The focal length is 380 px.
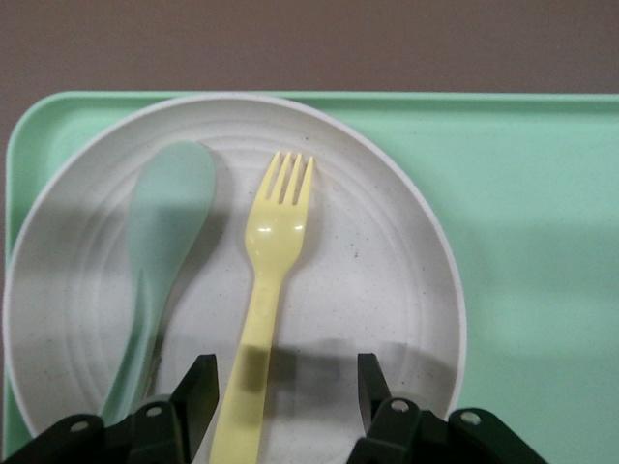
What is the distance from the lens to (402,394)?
15.9 centimetres

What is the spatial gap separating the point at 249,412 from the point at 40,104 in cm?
17.5

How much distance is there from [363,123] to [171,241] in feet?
0.33

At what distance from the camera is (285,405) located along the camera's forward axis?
0.569 ft

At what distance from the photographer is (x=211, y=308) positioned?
17.7 cm

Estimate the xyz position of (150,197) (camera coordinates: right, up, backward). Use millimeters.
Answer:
(-68, 15, -158)

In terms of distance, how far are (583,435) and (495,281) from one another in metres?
0.08

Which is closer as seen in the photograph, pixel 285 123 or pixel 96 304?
pixel 285 123

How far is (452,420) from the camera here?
0.10m

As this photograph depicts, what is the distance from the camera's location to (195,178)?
0.16 meters

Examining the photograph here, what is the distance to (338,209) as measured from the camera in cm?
16.9

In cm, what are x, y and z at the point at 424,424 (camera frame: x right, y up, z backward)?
(3.3, -5.6, -10.8)

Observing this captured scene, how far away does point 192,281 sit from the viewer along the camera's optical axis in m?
0.18

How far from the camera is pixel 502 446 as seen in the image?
0.306 ft

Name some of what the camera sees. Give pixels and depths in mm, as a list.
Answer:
- round speckled beige plate (406,290): 164 mm
- small pale-yellow plastic fork (271,261): 164 mm

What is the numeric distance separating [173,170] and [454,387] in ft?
0.48
